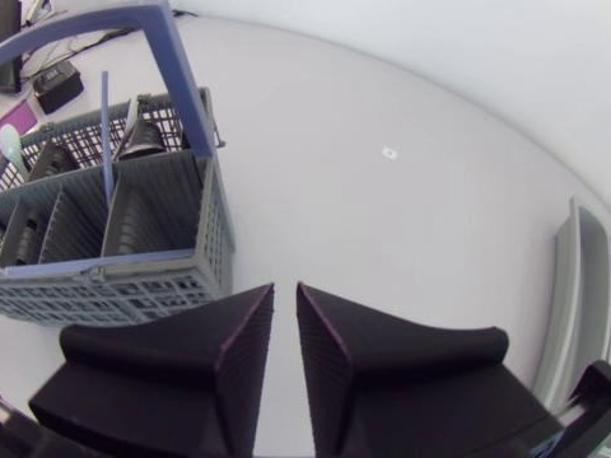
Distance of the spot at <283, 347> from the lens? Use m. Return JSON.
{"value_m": 0.212}
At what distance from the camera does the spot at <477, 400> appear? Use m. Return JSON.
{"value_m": 0.036}
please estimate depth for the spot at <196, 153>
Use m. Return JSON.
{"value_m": 0.157}
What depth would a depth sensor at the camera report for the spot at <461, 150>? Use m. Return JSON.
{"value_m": 0.358}
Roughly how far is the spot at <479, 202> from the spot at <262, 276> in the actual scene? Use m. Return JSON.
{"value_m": 0.267}
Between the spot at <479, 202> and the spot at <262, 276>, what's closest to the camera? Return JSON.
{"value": "spot at <262, 276>"}
